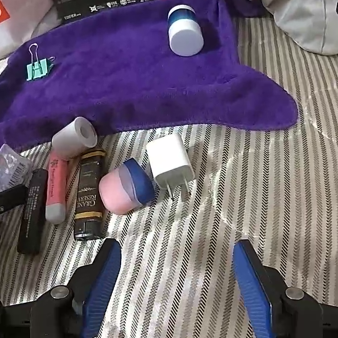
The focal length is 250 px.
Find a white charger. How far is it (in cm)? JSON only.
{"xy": [170, 160], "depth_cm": 16.6}
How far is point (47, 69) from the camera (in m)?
0.29
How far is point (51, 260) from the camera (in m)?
0.17
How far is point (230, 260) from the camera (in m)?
0.15
